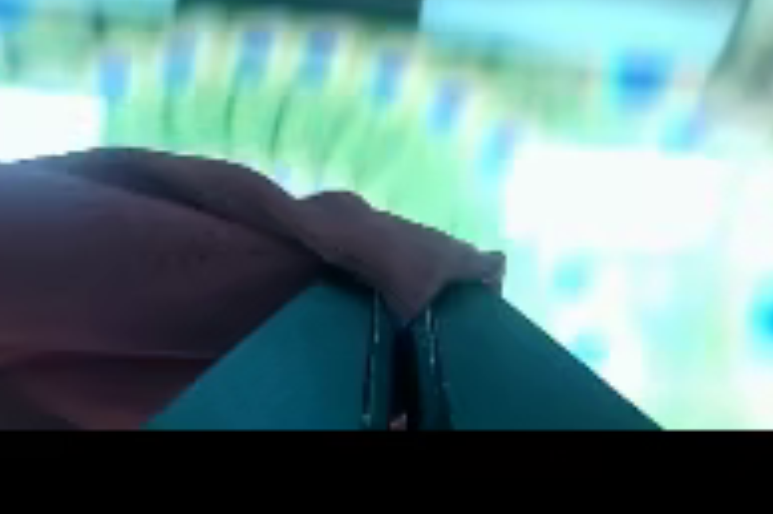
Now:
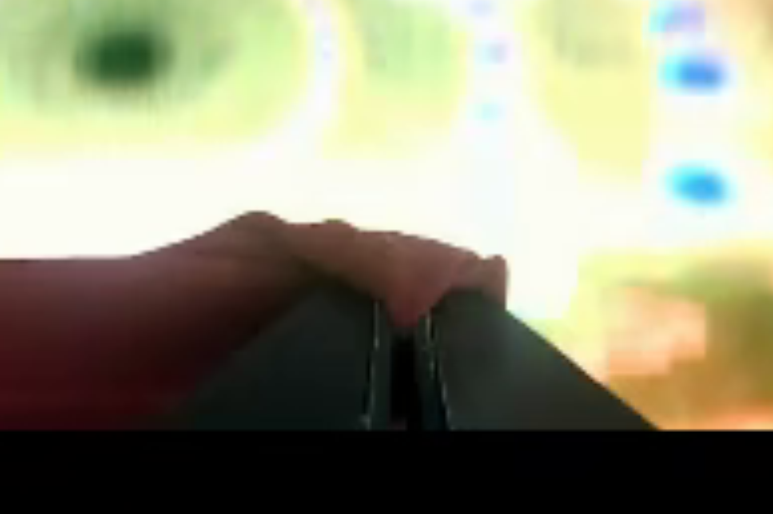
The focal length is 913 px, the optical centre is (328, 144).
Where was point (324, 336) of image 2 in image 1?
on the gripper
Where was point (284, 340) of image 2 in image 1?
on the gripper
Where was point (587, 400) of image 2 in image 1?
on the gripper
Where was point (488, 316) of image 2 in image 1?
on the gripper
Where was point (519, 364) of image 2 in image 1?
on the gripper
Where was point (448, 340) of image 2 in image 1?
on the gripper
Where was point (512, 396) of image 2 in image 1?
on the gripper
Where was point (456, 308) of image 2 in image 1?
on the gripper
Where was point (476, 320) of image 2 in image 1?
on the gripper
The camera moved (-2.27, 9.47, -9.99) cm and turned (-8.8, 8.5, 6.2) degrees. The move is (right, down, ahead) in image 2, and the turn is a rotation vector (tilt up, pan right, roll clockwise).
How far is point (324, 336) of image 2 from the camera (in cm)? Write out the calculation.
Same point in image 1: it moves with the camera, so can't triangulate
Estimated depth ≈ 12.8 cm
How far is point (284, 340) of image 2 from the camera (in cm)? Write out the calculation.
Same point in image 1: it moves with the camera, so can't triangulate
Estimated depth ≈ 12.7 cm
